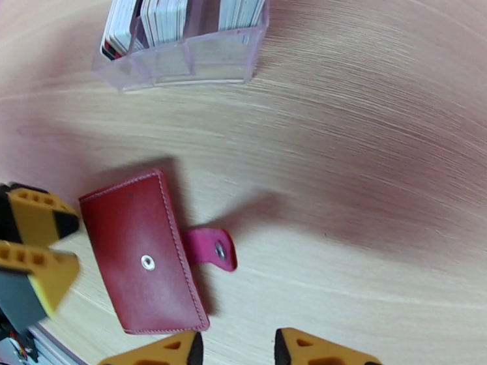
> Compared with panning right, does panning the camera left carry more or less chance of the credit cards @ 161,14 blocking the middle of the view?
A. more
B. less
A
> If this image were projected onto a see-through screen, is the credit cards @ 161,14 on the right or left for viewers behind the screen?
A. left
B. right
B
